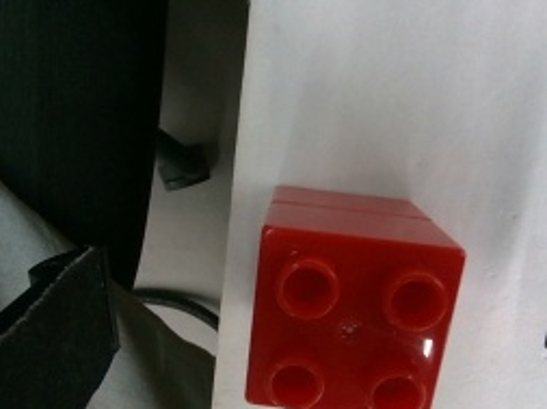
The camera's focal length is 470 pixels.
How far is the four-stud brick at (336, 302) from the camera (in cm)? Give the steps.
Actual size ≈ 2.9 cm
Opposite edges: (256, 293), (451, 317)
Size in pixels = √((451 − 256)² + (317 − 293)²) = 196 px
Depth = focal length × actual size ÷ size in pixels = 470 × 2.9 ÷ 196 = 7.0 cm
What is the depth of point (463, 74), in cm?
9.9
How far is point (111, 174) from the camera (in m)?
0.24
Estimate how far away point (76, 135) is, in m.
0.22
